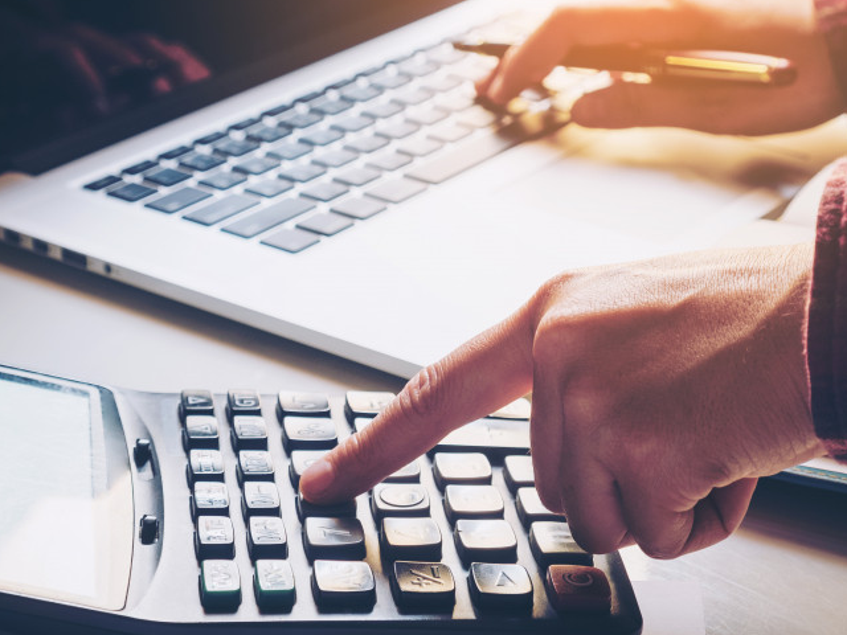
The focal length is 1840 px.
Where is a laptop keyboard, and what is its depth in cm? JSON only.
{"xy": [331, 151], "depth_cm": 74.4}
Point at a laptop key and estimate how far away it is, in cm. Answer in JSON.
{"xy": [269, 217], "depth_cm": 68.6}
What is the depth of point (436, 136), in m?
0.762
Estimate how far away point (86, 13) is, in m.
0.741
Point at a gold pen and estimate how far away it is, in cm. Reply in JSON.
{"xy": [663, 64], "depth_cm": 77.9}
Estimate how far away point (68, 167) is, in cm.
73.1
